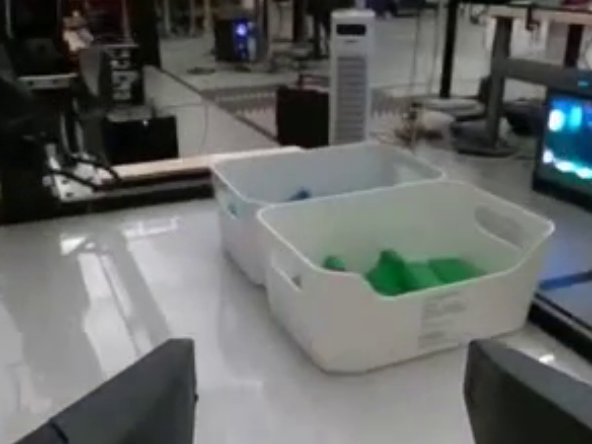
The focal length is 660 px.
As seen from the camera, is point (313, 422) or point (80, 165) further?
point (80, 165)

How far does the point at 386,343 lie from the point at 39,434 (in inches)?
15.68

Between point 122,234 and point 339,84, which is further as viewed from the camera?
point 339,84

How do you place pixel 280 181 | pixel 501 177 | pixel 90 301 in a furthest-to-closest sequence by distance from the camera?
pixel 501 177
pixel 280 181
pixel 90 301

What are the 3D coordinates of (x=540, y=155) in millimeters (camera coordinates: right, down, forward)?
(1224, -332, 3399)

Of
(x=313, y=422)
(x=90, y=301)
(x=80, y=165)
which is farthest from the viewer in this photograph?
(x=80, y=165)

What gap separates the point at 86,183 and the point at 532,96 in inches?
153.22

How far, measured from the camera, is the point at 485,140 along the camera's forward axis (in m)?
4.04

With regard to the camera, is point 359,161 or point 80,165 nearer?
point 359,161

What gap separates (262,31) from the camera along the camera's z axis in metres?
4.80

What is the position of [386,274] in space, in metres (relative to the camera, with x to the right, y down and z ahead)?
(0.072, 0.043, 0.537)

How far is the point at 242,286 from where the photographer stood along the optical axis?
580 millimetres

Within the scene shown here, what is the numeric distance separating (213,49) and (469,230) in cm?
455.1

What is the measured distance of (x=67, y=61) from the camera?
1.864 feet

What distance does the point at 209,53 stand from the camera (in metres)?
4.91

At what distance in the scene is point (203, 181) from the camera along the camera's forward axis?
2.683 ft

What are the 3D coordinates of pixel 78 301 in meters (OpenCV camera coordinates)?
(-0.188, 0.068, 0.553)

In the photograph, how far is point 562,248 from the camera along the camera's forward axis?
2.77 meters

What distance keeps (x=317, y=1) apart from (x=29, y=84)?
14.016 feet

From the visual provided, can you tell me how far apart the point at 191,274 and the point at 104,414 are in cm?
53.3

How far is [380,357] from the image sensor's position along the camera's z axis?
0.46 metres

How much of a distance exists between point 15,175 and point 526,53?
3912mm

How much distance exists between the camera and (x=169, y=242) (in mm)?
673
